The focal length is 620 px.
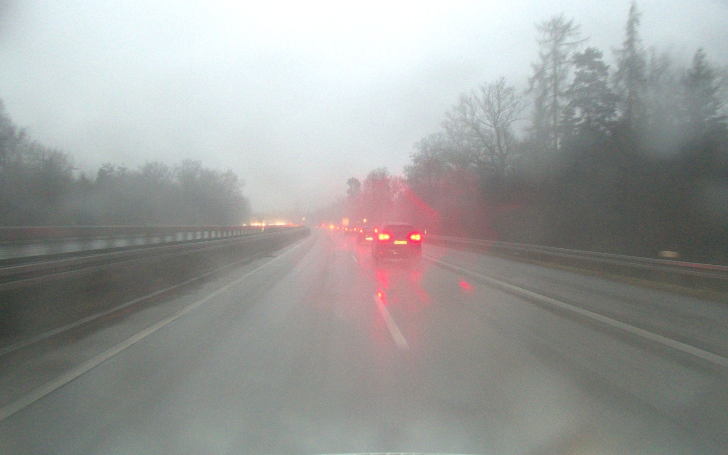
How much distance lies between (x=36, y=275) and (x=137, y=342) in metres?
2.20

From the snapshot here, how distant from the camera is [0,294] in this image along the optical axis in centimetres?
1014

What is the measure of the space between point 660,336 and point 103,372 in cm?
747

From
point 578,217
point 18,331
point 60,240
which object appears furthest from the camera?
point 578,217

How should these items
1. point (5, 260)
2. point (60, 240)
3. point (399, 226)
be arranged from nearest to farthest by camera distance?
point (5, 260), point (60, 240), point (399, 226)

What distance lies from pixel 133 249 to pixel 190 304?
168 inches

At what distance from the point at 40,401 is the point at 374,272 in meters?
18.4

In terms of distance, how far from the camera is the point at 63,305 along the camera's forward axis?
994cm

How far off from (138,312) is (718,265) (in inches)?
477

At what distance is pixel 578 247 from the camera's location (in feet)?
106

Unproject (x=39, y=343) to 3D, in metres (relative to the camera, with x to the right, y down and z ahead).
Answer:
(-3.84, 1.30, 7.36)

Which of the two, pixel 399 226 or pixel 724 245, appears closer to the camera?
pixel 724 245

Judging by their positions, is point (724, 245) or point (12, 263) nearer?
point (12, 263)

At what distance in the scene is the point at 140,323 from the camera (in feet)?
29.4

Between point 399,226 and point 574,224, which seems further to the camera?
point 574,224

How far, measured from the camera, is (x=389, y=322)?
31.6ft

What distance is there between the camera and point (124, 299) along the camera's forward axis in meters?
11.2

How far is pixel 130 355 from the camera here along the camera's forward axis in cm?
735

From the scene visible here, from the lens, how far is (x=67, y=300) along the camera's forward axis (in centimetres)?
1054

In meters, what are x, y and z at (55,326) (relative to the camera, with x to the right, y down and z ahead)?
(-4.11, 1.25, 8.28)

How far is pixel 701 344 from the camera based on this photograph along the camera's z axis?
823 centimetres

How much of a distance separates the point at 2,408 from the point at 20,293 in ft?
15.9

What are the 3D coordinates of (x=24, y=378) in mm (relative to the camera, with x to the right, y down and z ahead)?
(-3306, 1399, 6056)
